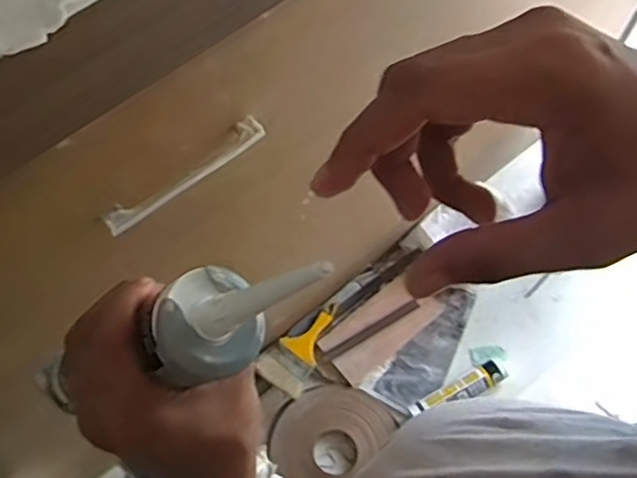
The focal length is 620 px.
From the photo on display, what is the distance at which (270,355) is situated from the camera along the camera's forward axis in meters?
1.281

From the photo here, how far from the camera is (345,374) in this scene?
4.178 ft

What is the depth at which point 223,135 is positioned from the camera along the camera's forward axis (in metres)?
0.660

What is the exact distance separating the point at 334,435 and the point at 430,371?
0.765 ft

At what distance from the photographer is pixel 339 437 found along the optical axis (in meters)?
1.242

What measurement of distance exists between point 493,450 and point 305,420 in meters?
0.894

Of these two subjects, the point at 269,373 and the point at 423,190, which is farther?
the point at 269,373

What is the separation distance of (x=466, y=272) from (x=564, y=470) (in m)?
0.173

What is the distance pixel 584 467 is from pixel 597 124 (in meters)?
0.210

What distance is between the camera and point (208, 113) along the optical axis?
62.1cm

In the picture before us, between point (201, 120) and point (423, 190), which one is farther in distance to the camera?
point (201, 120)

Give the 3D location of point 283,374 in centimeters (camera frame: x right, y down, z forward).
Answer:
(-7.0, 27.6, 126.8)

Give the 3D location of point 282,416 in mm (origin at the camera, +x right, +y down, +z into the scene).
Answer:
(-73, 356, 1252)

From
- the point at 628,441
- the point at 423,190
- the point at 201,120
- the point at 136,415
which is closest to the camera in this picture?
the point at 423,190

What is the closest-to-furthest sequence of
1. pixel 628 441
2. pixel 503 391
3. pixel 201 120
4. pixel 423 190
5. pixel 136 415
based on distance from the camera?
pixel 423 190 → pixel 136 415 → pixel 628 441 → pixel 201 120 → pixel 503 391

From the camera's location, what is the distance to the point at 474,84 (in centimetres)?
19.4

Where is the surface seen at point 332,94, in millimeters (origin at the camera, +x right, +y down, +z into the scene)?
(17, -178, 771)

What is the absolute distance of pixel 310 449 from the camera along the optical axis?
4.046 ft

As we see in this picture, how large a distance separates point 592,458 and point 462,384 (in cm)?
91.6

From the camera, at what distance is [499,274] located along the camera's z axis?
222mm

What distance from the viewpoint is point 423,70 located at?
7.79 inches

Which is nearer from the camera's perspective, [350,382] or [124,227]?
[124,227]

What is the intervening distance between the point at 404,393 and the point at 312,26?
2.625 ft
